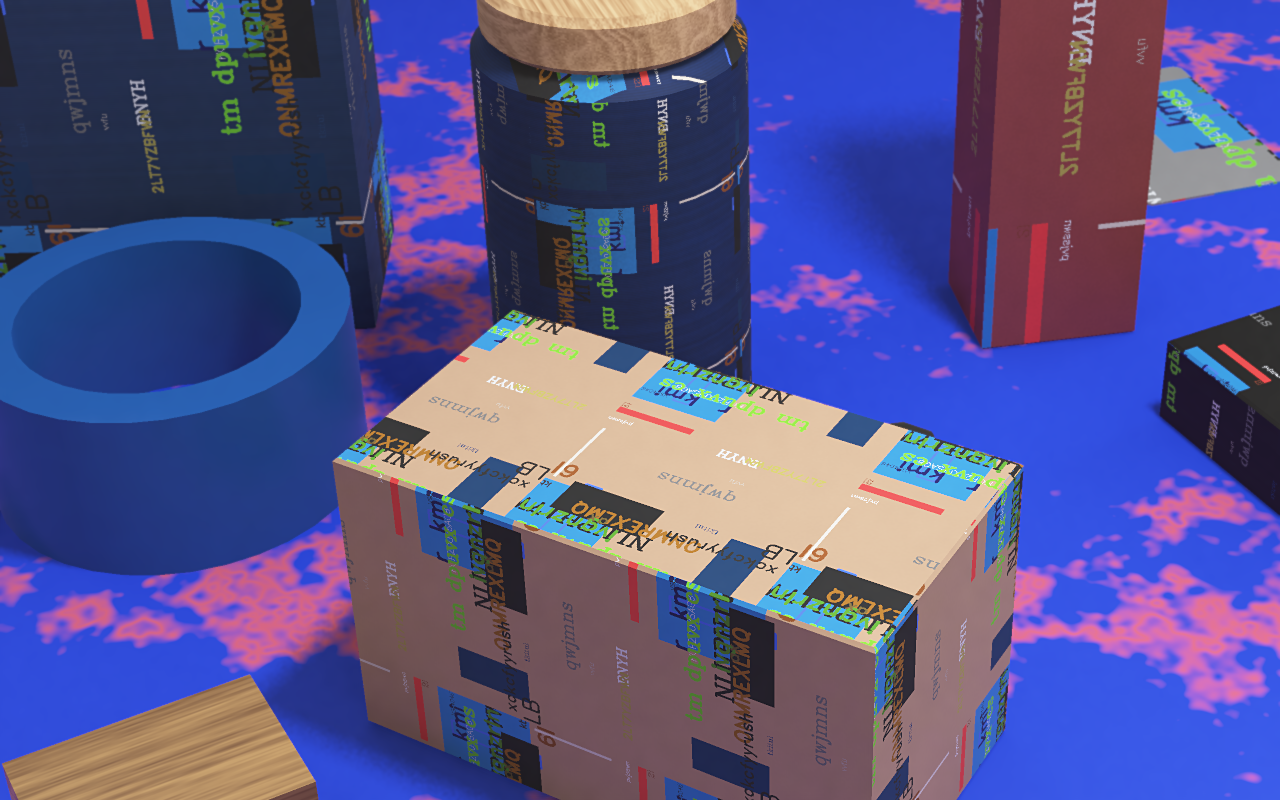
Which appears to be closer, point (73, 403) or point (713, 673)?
point (713, 673)

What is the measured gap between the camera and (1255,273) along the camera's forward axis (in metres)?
0.697

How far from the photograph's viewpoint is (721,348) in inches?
23.98

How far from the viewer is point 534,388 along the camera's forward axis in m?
0.522

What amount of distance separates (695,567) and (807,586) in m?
0.023

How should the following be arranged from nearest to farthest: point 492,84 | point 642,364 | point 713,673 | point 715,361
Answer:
point 713,673, point 642,364, point 492,84, point 715,361

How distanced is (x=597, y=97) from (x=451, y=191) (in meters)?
0.209

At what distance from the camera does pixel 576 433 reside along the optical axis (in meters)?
0.507

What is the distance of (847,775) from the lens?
0.466 meters

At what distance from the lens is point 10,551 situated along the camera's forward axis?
60.6 centimetres

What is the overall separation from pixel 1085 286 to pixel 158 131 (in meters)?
0.267

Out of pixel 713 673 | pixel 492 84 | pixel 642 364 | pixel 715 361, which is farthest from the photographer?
pixel 715 361

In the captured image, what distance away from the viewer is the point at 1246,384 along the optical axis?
1.978 feet

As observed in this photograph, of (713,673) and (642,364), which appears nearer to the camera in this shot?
(713,673)

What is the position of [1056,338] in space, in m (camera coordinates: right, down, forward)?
(0.121, -0.018, 0.669)

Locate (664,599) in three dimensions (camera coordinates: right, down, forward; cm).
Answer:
(0.5, 4.0, 46.8)

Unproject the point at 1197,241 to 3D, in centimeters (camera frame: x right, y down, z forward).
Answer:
(17.3, -4.9, 71.4)

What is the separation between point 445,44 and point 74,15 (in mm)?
234

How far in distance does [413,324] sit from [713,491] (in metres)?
0.224

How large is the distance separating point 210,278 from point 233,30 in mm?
69

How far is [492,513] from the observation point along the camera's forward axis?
1.588 ft

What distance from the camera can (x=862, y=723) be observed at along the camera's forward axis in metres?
0.456
